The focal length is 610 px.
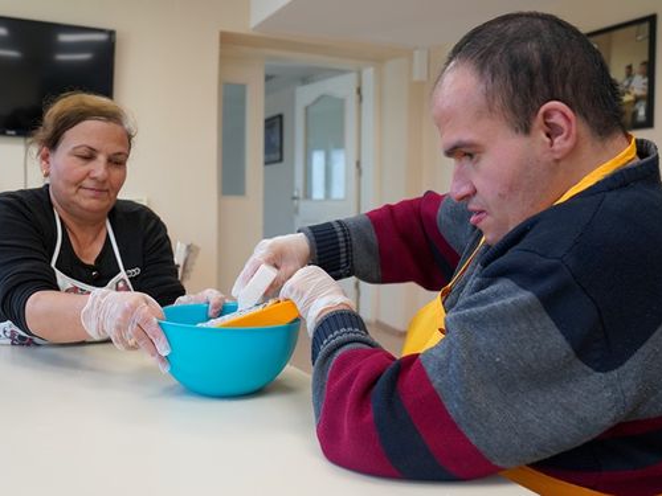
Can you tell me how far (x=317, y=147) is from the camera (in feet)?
17.3

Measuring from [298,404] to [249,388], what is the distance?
75mm

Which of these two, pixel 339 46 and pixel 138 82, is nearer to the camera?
pixel 138 82

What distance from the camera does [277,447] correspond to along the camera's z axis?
710 mm

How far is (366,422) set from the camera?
0.64 metres

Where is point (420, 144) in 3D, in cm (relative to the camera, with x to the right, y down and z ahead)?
(64, -74, 443)

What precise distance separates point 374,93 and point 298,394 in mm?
3938

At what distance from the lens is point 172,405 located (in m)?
0.85

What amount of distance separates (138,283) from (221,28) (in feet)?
8.45

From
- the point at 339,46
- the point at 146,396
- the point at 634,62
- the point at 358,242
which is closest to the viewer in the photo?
the point at 146,396

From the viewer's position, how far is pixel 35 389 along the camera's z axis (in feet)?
2.95

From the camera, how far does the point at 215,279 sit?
366cm

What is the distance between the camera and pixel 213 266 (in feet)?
12.0

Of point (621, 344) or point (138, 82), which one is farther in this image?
point (138, 82)

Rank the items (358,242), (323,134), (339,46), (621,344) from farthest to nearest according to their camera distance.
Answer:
(323,134) > (339,46) > (358,242) > (621,344)

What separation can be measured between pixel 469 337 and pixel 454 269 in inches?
24.9

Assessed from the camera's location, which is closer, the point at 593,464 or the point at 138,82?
the point at 593,464

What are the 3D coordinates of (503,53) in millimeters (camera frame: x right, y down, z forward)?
(188, -212, 677)

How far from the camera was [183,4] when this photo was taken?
11.4 feet

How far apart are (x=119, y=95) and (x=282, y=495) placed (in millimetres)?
3192

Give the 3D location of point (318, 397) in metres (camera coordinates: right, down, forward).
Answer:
(-0.02, 0.18, 0.73)

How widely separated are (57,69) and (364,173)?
232 cm

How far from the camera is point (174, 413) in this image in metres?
0.82
